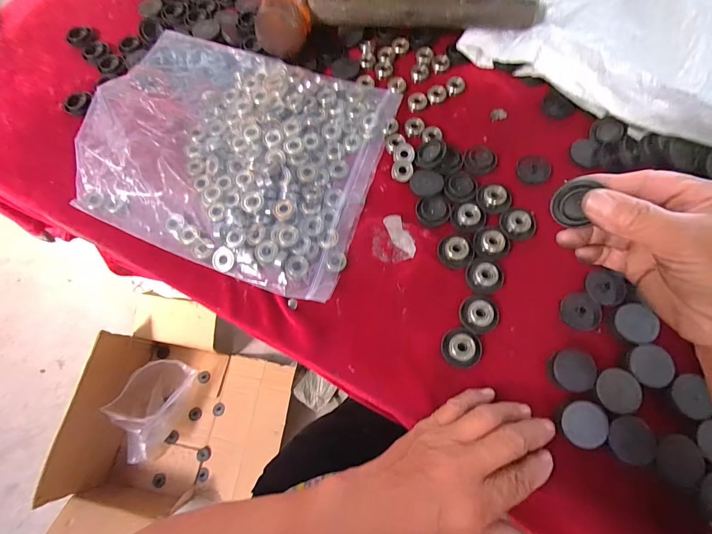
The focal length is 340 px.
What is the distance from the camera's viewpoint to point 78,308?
101.6cm

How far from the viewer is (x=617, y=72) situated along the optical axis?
31.6cm

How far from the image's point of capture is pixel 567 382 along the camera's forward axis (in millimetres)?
273

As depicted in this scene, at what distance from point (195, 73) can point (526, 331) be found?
43.9 cm

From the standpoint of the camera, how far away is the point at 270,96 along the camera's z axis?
0.369m

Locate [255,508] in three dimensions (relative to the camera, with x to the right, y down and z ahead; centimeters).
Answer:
(-7.5, 18.0, 25.2)

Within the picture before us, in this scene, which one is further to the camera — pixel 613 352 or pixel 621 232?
pixel 613 352

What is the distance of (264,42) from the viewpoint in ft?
1.207

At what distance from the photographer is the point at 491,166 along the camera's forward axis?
353 mm

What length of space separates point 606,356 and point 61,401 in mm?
1313

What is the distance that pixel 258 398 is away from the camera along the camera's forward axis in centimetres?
90.4

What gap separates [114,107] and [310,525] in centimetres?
40.0

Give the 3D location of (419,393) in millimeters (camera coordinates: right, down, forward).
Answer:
(53, 106, 283)

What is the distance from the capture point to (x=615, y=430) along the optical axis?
10.12 inches

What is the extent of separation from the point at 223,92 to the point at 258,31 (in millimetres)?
74

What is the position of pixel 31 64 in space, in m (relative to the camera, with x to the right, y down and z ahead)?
(-0.397, -0.249, 0.415)

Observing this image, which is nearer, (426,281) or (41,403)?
(426,281)

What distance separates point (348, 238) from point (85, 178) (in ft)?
0.853

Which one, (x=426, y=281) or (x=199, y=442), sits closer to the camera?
(x=426, y=281)

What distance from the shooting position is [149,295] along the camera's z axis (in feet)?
2.885

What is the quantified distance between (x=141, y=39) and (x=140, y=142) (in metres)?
0.188

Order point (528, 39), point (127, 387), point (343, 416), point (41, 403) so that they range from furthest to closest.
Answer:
point (41, 403) → point (127, 387) → point (343, 416) → point (528, 39)

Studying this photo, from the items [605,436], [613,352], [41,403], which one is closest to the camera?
[605,436]
